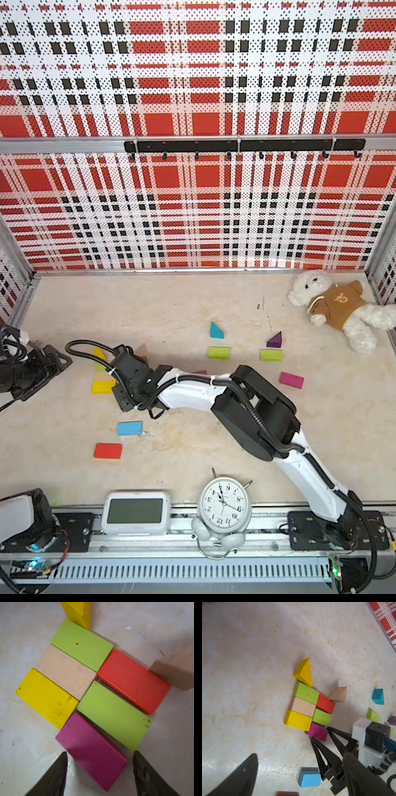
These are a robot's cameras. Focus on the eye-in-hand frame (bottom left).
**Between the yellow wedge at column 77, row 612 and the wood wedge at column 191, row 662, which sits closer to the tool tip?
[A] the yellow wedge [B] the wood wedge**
B

